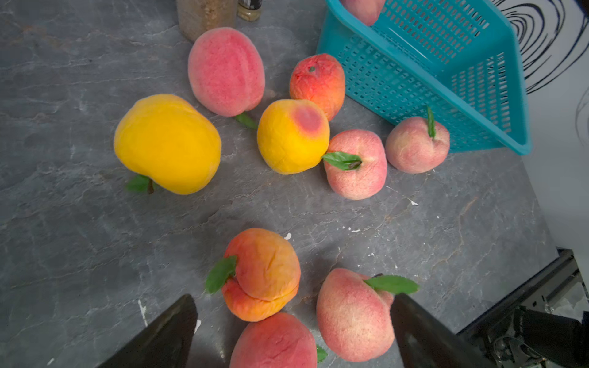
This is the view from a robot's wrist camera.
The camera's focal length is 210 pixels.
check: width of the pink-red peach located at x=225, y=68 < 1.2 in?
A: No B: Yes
A
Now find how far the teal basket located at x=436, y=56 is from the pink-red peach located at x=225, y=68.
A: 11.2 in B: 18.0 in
B
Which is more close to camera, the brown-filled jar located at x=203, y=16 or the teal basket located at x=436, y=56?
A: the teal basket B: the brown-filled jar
B
